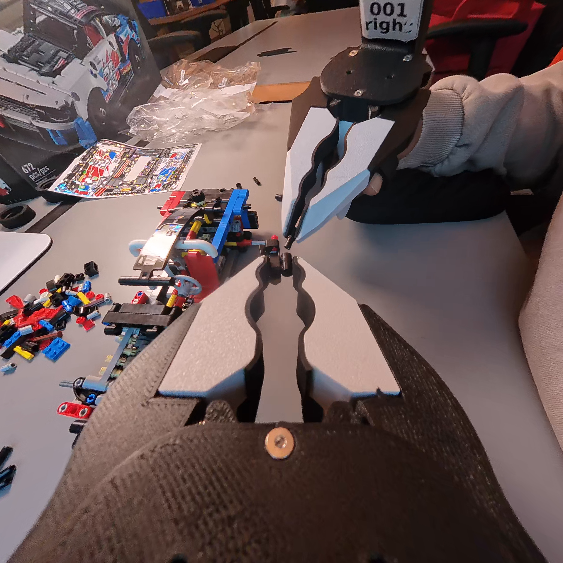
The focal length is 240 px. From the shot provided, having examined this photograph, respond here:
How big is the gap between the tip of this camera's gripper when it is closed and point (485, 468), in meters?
0.124

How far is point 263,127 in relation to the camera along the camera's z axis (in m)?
0.470

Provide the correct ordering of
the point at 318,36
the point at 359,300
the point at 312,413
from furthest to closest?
the point at 318,36 > the point at 359,300 > the point at 312,413

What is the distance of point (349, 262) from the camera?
9.39 inches

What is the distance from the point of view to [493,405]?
0.153 metres

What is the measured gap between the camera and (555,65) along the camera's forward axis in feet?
0.738

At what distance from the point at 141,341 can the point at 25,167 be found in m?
0.426

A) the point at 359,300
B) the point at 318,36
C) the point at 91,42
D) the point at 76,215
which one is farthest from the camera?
the point at 318,36

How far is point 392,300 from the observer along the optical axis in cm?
20.7

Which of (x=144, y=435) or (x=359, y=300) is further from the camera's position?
(x=359, y=300)

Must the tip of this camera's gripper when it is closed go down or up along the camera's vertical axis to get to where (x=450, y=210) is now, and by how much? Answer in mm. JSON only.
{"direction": "up", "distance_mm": 61}

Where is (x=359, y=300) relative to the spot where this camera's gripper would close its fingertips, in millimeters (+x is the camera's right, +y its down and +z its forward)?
(70, 32, 59)

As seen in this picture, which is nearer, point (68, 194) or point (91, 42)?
point (68, 194)

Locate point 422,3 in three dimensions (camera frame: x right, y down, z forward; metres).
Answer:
(0.085, -0.167, 0.142)

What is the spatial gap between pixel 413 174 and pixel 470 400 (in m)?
0.241

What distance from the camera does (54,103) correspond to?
0.387 metres

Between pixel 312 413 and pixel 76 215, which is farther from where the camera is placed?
pixel 76 215

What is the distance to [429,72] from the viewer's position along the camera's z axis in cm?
16.3

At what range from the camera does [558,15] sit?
65.0 cm

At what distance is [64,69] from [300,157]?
50.3 cm

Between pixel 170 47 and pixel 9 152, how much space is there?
0.659 metres

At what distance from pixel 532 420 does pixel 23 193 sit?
675mm

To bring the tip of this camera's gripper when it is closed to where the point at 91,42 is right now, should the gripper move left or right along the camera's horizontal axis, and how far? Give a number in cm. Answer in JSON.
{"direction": "left", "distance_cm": 33.2}

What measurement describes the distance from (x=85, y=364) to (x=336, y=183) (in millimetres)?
252

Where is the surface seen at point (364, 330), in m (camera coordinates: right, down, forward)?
(0.029, 0.017, 0.083)

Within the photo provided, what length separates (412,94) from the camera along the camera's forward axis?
16.1cm

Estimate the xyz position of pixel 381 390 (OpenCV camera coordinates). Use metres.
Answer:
(0.027, 0.030, 0.065)
